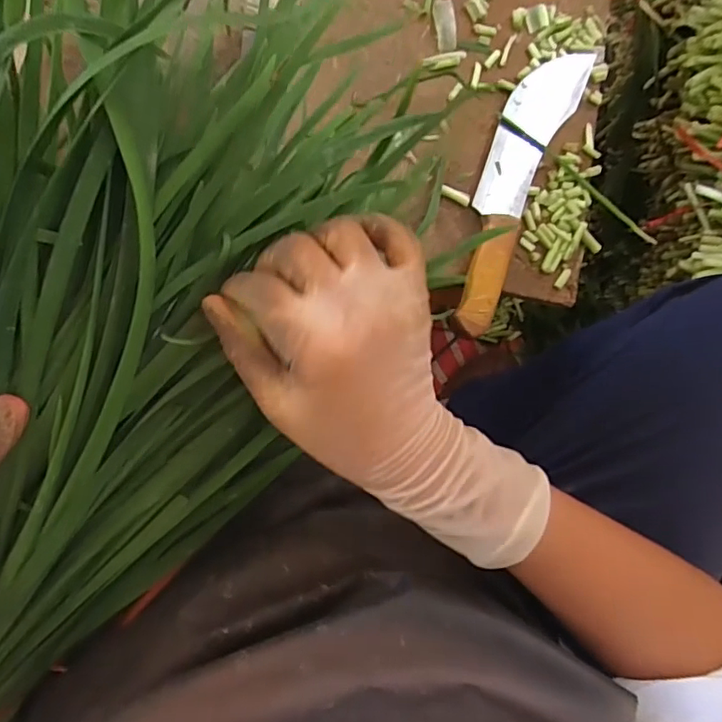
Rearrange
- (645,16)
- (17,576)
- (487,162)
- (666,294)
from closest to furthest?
1. (17,576)
2. (666,294)
3. (487,162)
4. (645,16)

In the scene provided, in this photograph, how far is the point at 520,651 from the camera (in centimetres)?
25.7

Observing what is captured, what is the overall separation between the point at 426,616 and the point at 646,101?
710 millimetres

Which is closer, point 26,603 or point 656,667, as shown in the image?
point 26,603

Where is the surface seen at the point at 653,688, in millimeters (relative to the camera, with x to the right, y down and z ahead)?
(151, 169, 277)

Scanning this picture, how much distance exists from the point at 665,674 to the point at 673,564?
5.5 cm

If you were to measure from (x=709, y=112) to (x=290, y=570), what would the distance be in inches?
23.83

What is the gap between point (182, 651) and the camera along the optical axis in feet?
0.850

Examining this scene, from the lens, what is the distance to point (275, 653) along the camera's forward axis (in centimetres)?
25.7

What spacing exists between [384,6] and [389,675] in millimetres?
543

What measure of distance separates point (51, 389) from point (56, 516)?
0.190 feet

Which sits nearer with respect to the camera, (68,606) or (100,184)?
(100,184)

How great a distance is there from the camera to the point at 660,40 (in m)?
0.669

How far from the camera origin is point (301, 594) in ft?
0.923

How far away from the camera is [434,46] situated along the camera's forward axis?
0.505 meters

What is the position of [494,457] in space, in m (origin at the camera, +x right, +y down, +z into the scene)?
(0.067, 0.049, 0.269)

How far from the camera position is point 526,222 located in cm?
50.5

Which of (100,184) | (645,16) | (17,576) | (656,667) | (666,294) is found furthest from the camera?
(645,16)

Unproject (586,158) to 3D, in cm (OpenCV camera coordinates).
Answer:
(22.0, -19.8, 52.5)

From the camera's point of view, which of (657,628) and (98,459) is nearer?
(98,459)

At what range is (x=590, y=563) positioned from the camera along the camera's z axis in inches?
11.65

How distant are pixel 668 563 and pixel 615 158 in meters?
0.673

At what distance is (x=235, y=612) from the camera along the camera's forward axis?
0.275 meters
